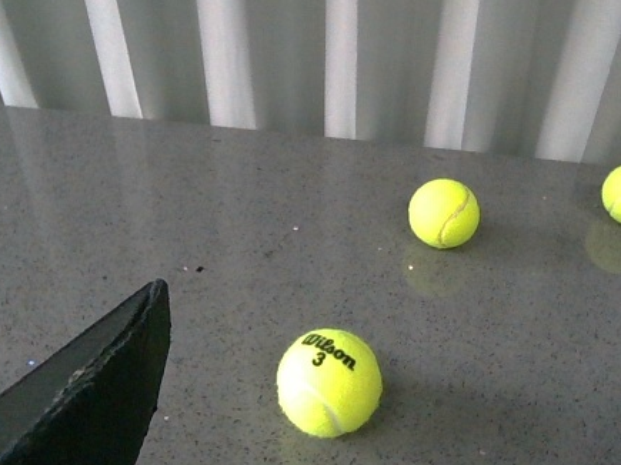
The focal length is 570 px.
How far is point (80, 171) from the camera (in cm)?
64.7
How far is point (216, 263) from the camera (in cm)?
51.9
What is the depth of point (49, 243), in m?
0.533
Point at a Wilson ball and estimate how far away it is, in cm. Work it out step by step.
Position in the image: (329, 380)
Opposite edges: (329, 328), (329, 438)
Size in the image = 438 - 328 = 110 px
Physical size ≈ 6.6 cm
Depth = focal length * physical size / size in the image = 570 * 6.6 / 110 = 34.2 cm
